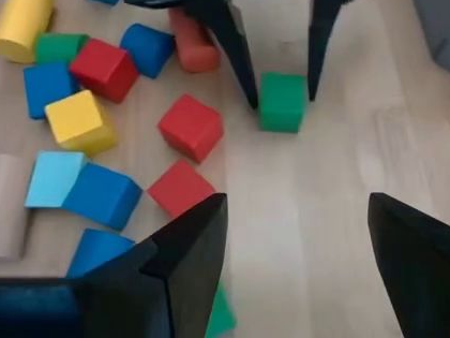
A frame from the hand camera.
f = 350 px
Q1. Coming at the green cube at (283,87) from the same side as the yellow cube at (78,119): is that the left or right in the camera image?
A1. Left.

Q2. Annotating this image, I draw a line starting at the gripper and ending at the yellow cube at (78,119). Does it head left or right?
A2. Left.

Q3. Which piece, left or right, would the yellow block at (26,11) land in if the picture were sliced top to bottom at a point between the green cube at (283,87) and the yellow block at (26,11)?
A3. Left.

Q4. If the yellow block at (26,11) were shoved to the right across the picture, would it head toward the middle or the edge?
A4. The middle.

